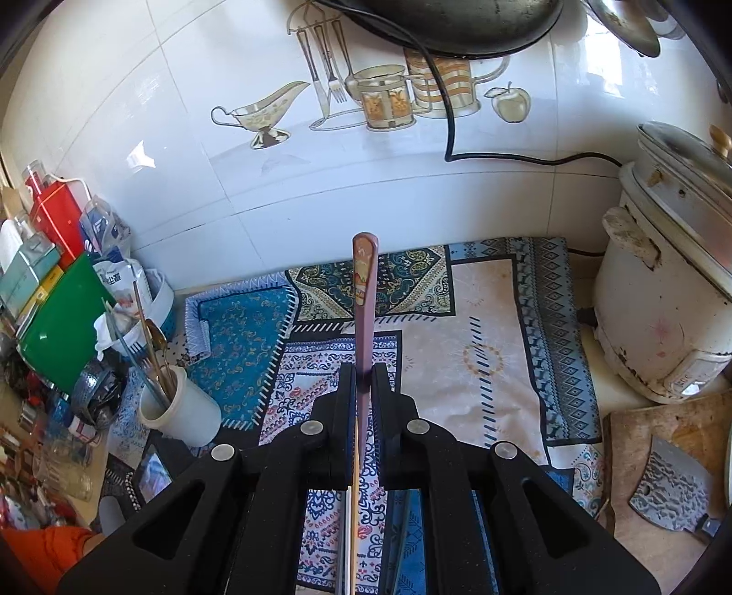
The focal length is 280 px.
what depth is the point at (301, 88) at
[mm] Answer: 237 mm
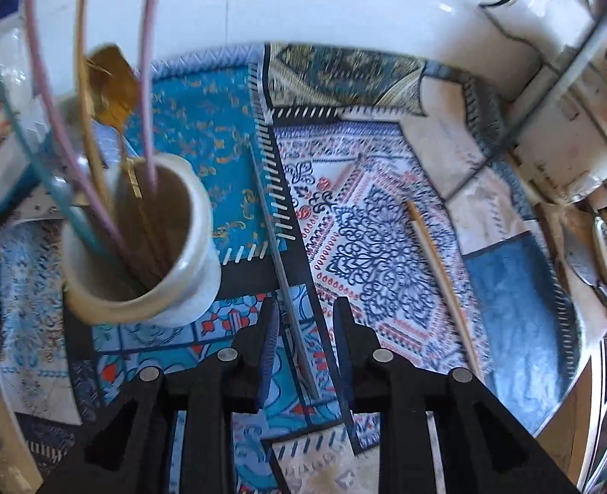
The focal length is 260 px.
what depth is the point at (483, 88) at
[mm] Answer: 323 mm
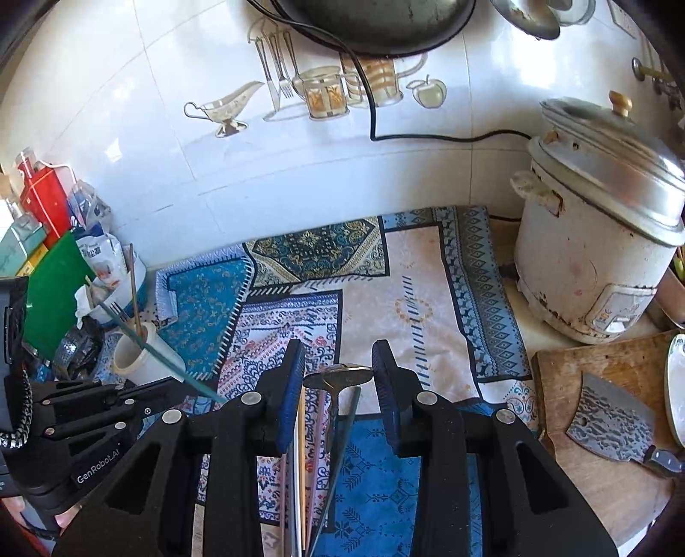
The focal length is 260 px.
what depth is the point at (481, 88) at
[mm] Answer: 241 mm
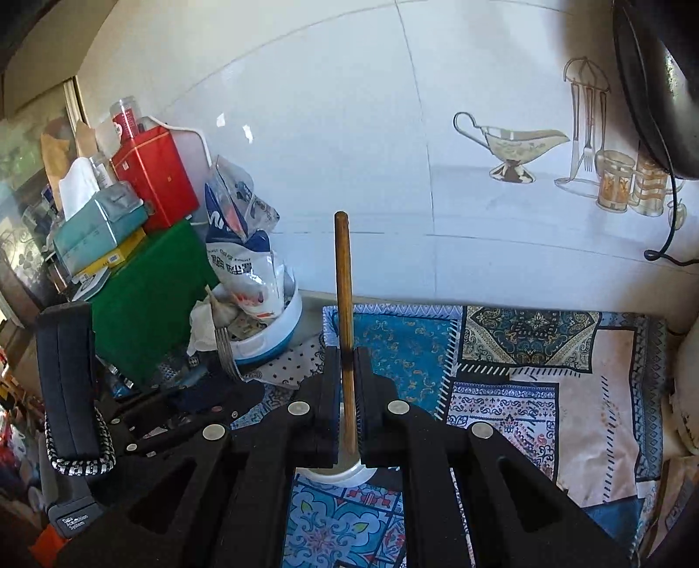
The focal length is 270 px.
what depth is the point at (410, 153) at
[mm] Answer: 270 mm
